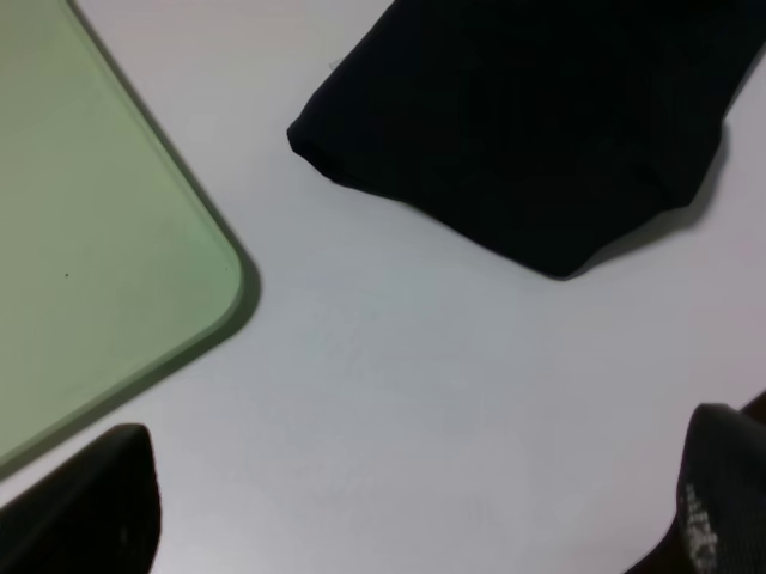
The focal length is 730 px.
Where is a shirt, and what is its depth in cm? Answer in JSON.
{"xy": [539, 118], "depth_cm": 37.9}
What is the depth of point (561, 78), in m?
0.383
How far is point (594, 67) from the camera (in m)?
0.392
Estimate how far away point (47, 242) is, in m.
0.437
